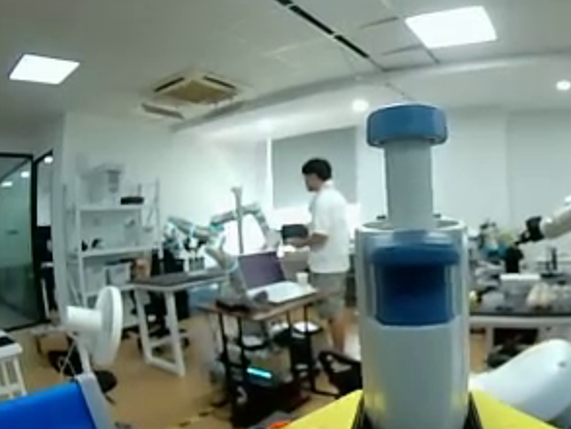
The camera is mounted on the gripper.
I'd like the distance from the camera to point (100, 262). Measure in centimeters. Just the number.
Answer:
450.9
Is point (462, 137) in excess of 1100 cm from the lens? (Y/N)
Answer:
N.
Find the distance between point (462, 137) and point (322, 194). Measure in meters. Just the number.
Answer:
2.537
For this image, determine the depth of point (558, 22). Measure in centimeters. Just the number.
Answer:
238.6
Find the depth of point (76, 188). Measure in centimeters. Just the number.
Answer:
430.8
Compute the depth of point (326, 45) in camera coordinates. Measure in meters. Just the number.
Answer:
3.345
